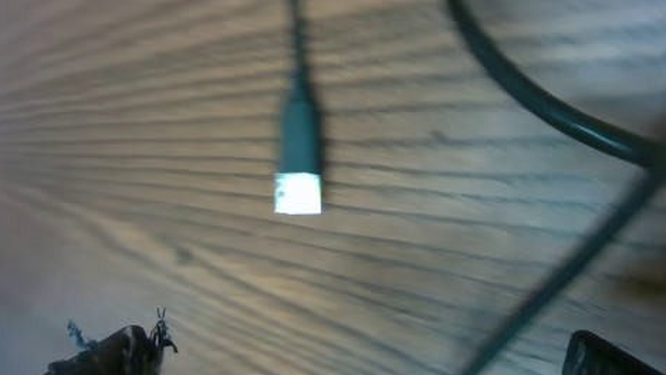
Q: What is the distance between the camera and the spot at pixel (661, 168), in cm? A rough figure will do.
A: 10 centimetres or so.
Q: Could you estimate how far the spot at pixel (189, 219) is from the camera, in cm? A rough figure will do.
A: Somewhere near 20 centimetres.
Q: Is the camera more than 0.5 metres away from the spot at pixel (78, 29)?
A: No.
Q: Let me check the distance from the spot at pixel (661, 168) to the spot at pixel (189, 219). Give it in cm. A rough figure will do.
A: It's about 17 centimetres.
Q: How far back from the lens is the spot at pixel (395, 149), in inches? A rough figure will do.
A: It's about 6 inches away.
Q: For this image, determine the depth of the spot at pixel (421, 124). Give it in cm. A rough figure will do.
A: Roughly 14 centimetres.
